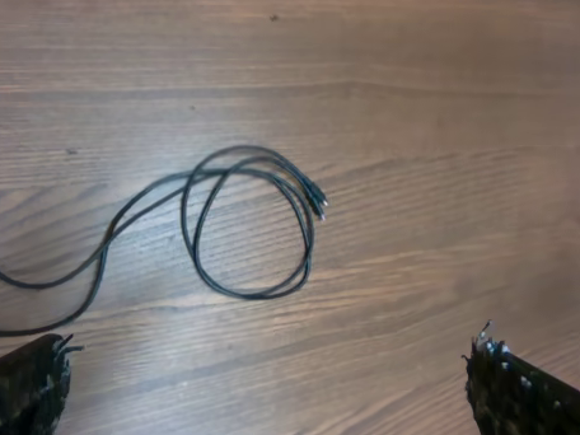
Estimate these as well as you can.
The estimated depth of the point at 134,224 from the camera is 396 millimetres.
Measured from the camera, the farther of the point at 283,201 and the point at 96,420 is the point at 283,201.
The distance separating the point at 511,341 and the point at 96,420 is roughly 532 millimetres.
